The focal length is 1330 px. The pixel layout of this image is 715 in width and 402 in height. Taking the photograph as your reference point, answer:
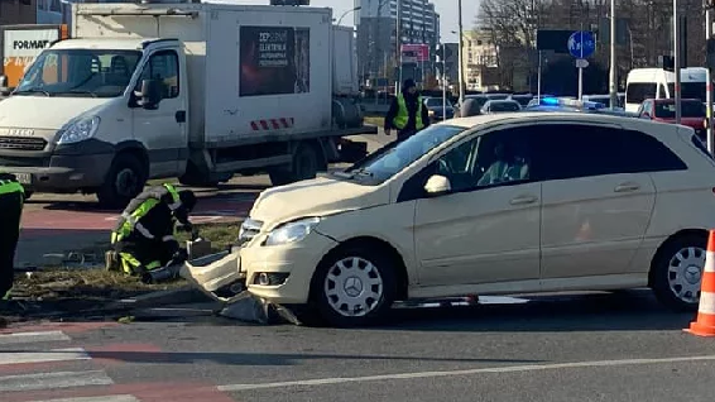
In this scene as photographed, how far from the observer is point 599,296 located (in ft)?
39.9

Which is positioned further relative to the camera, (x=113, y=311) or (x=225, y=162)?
(x=225, y=162)

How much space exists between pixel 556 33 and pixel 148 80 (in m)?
44.6

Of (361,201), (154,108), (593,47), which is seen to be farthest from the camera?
(593,47)

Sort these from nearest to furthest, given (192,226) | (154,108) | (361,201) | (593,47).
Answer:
(361,201) < (192,226) < (154,108) < (593,47)

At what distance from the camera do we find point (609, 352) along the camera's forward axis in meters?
9.60

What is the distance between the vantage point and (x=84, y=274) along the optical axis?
1262 centimetres

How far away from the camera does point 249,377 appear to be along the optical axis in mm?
8535

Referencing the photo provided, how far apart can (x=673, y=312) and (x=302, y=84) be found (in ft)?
38.8

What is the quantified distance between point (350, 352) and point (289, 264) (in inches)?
39.2

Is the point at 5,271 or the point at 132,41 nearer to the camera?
the point at 5,271

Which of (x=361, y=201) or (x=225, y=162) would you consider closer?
(x=361, y=201)

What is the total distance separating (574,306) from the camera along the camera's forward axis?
462 inches

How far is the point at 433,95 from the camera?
70911mm

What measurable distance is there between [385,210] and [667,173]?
253 cm

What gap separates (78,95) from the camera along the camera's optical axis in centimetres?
1867

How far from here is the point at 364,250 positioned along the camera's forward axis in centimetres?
1028

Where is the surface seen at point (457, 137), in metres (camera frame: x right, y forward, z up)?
(0.80, 10.73, 0.51)

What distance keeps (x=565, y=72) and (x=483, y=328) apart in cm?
6617

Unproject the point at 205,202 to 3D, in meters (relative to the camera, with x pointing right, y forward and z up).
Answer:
(-2.35, 20.50, -0.03)

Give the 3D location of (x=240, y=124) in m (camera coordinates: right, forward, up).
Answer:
(-1.82, 20.66, 1.19)

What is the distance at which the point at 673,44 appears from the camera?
3046 cm

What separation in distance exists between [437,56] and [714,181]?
3663 cm
